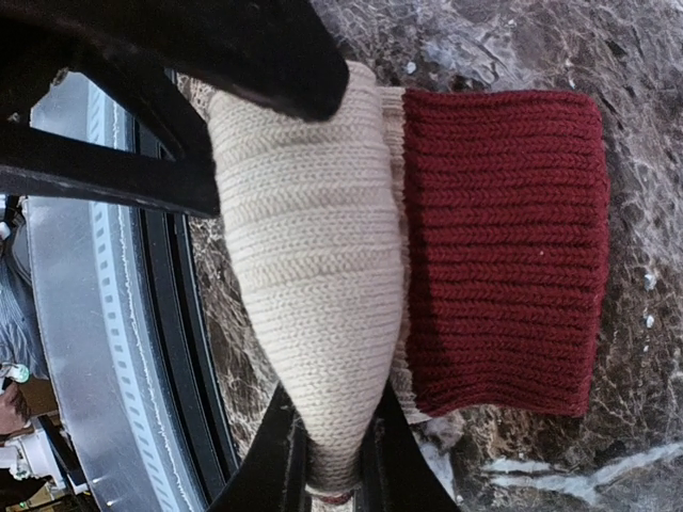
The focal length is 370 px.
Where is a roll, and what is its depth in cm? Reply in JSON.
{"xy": [310, 245], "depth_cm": 6.1}
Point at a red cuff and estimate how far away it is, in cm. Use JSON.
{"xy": [502, 245], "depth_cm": 6.8}
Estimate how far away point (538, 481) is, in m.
0.071
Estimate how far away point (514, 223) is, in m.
0.067
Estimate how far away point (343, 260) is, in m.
0.062
